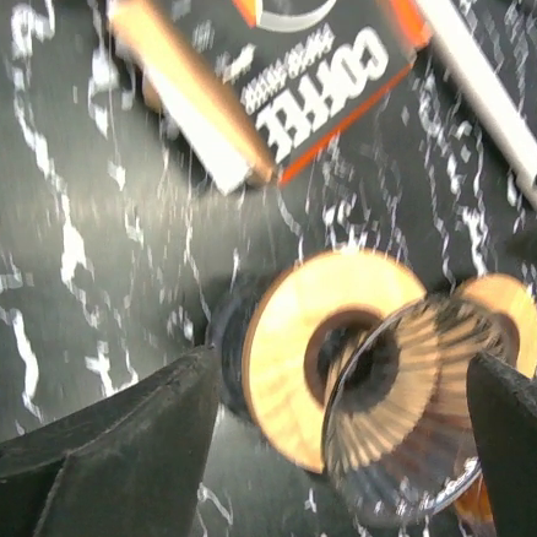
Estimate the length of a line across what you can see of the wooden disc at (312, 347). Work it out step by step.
Actual size ≈ 10.9 cm
Edge pixels: (264, 431), (370, 250)
Size in pixels = sqrt((370 - 264)^2 + (431 - 250)^2) = 210 px
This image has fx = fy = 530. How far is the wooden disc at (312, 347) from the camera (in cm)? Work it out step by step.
Depth = focal length * actual size / size in pixels = 530 * 10.9 / 210 = 27.5 cm
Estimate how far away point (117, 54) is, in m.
0.316
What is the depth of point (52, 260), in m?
0.306
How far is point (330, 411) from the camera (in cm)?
21.3
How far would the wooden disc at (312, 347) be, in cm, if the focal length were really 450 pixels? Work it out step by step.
Depth = focal length * actual size / size in pixels = 450 * 10.9 / 210 = 23.4 cm
